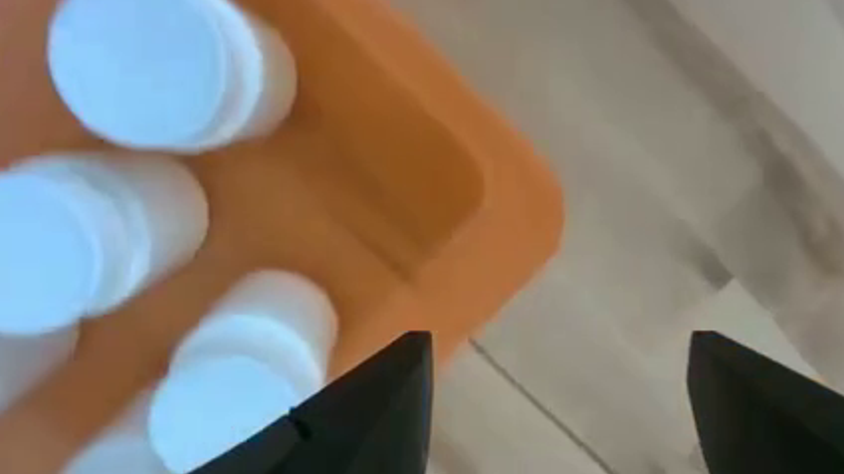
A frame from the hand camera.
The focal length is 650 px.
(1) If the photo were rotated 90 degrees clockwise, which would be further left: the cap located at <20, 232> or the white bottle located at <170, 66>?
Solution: the cap
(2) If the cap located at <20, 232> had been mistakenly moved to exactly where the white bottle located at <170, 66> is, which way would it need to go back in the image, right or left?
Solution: left
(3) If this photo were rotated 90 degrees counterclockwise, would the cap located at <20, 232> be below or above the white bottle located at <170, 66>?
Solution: below
